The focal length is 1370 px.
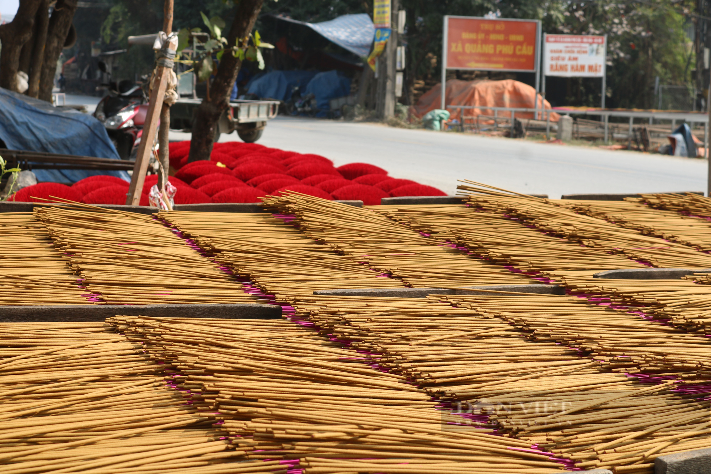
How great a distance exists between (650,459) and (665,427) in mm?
205

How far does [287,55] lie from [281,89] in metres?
2.90

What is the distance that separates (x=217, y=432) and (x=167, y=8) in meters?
4.03

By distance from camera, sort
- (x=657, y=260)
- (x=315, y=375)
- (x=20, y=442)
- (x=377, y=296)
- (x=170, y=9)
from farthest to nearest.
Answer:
(x=170, y=9), (x=657, y=260), (x=377, y=296), (x=315, y=375), (x=20, y=442)

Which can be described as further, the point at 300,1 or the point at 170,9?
the point at 300,1

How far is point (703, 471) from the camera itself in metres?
2.22

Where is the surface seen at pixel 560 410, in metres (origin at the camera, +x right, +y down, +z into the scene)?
(0.38, 0.32, 2.52)

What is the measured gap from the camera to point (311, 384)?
256 cm

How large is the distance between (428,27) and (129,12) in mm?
15590

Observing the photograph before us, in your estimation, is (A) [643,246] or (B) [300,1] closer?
(A) [643,246]

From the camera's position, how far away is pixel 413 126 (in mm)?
32312

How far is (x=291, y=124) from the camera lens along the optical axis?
31641 millimetres

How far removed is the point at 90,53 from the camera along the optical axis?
6153 cm

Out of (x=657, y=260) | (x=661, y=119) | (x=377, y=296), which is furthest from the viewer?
(x=661, y=119)

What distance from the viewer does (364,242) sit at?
187 inches

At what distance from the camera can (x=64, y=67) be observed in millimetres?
65000

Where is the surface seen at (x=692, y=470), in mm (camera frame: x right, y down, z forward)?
(541, 375, 2201)

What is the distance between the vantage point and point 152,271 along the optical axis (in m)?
4.01

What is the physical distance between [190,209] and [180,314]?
2.49 metres

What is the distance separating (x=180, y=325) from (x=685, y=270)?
78.0 inches

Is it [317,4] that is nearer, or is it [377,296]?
[377,296]

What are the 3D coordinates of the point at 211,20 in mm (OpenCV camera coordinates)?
(-911, -1370, 8664)

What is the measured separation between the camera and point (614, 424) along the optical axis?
247cm
